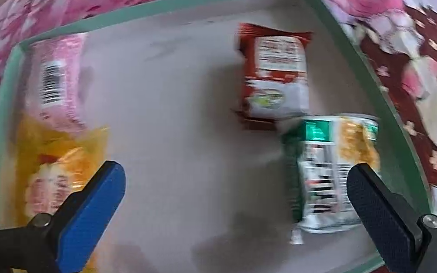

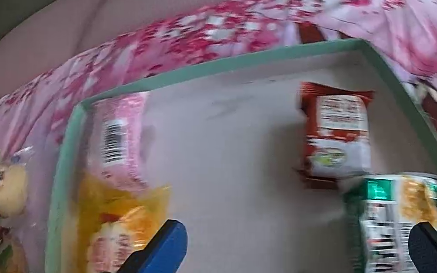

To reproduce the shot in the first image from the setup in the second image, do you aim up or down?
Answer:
down
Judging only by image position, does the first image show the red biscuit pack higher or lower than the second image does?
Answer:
higher
